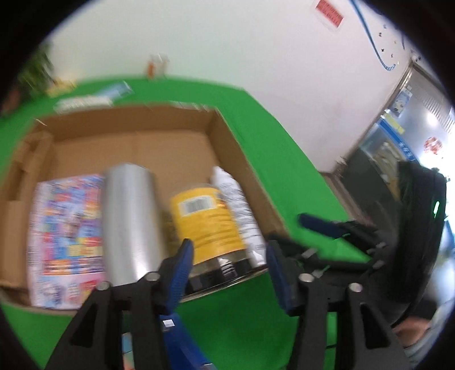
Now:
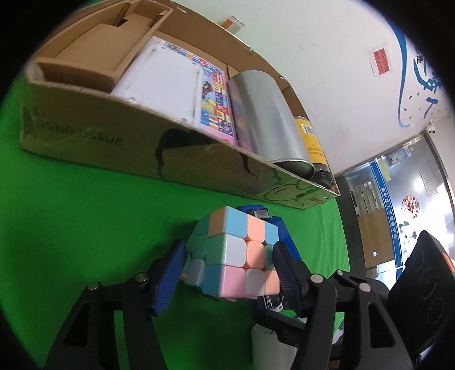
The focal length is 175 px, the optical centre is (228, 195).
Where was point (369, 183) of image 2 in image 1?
[385, 144]
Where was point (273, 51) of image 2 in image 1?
[215, 65]
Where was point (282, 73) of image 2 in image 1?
[237, 81]
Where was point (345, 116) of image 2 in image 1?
[329, 89]
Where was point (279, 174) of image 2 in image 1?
hidden
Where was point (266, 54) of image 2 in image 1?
[210, 72]
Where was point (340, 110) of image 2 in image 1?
[319, 86]
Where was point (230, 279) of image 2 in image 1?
out of view
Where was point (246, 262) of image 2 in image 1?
out of view
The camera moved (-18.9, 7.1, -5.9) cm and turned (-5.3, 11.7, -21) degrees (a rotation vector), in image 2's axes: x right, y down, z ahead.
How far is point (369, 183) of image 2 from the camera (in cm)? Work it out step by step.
In image 1: (385, 144)
Lens distortion: too large to triangulate
Depth ≈ 170.4 cm
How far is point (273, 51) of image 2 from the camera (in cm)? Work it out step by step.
In image 1: (215, 65)
Lens distortion: too large to triangulate
Depth ≈ 65.7 cm
